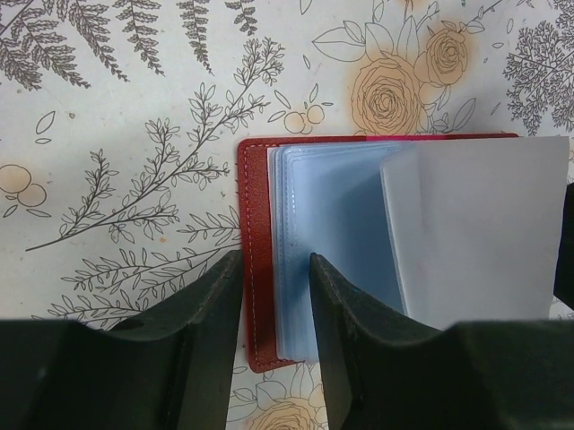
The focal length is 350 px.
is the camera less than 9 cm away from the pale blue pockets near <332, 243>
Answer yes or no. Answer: No.
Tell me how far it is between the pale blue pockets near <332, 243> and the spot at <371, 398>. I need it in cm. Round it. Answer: About 10 cm.
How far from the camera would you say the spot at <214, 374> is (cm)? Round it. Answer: About 8 cm.
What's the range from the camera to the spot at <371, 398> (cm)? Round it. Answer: About 6 cm.
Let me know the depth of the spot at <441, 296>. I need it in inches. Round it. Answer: About 6 in.
